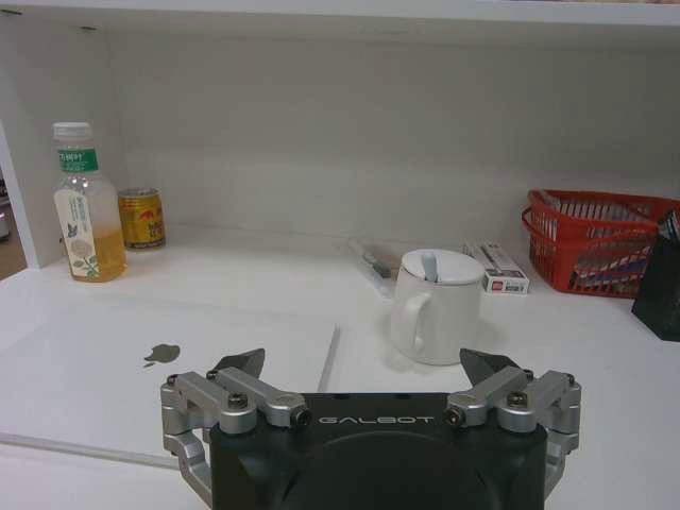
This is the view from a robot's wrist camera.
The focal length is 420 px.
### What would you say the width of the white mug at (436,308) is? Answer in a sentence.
I'd put it at 8.6 centimeters.

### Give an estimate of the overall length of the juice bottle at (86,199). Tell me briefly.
Roughly 20.4 centimeters at its longest.

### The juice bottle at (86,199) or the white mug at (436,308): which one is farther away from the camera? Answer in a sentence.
That would be the juice bottle.

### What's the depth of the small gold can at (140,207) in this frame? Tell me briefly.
Estimated at 64.3 centimeters.

